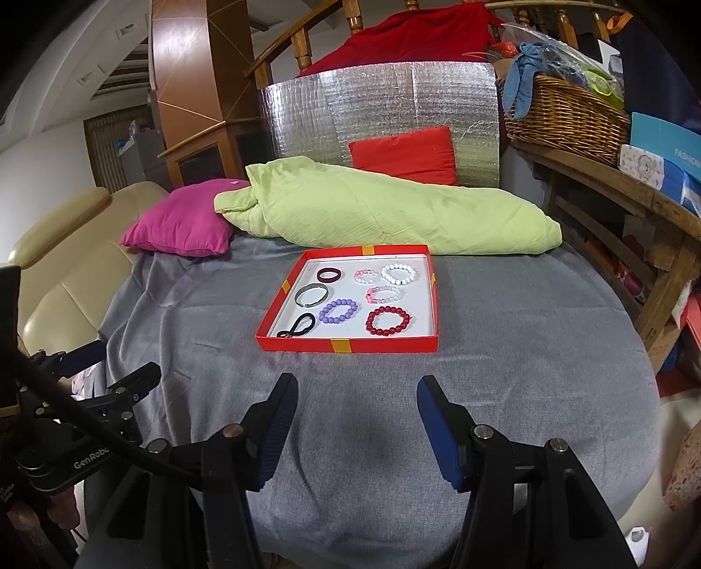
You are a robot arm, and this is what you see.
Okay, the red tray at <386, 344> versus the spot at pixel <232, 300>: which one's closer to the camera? The red tray at <386, 344>
